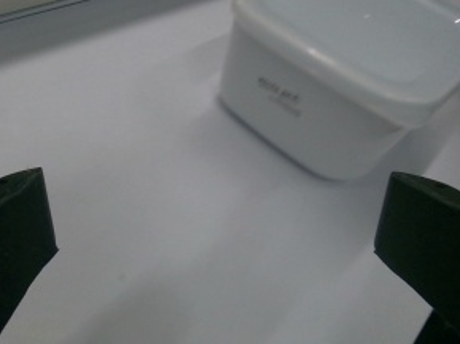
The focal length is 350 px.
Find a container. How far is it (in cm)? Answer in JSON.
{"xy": [346, 78], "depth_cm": 15.8}
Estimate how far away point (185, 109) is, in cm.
21.5
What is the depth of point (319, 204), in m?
0.19
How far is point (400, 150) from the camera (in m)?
0.23
